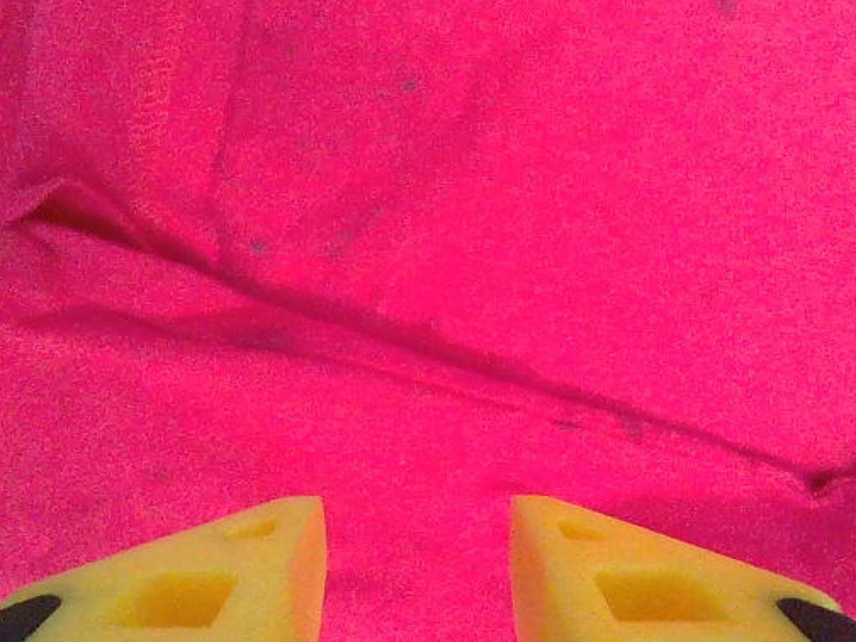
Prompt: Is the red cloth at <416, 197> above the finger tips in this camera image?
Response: yes

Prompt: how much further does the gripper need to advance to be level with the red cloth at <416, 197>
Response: ~9.2 cm

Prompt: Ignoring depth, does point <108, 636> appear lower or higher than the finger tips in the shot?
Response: lower

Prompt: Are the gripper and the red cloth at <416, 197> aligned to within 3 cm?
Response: yes

